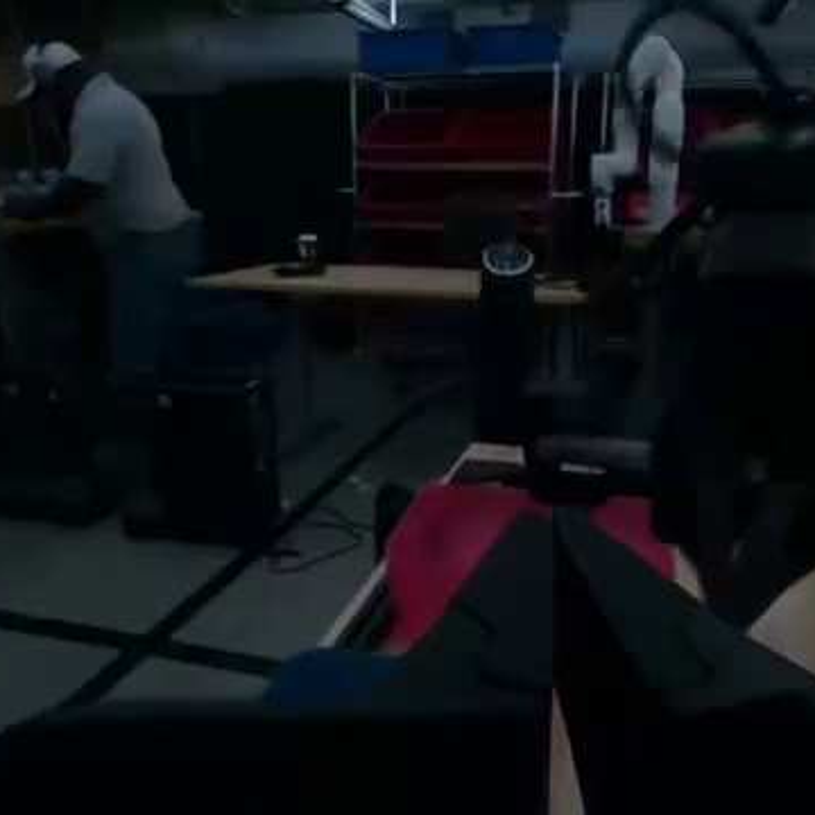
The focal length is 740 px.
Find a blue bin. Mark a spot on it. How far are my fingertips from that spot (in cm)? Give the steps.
Where the fingertips would meet: pixel (552, 542), depth ≈ 11.0 cm
Blue bin: pixel (503, 44), depth ≈ 352.5 cm
Forward = object depth - fingertip depth = 352.5 - 11.0 = 341.5 cm
Right of the fingertips ≈ 8.1 cm
Down from the fingertips ≈ -180.6 cm
Distance = sqrt(forward^2 + right^2 + down^2) = sqrt(341.5^2 + 8.1^2 + (-180.6)^2) = 386.4 cm
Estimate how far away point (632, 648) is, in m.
0.064
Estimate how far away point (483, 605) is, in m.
0.073
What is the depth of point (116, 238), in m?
2.431
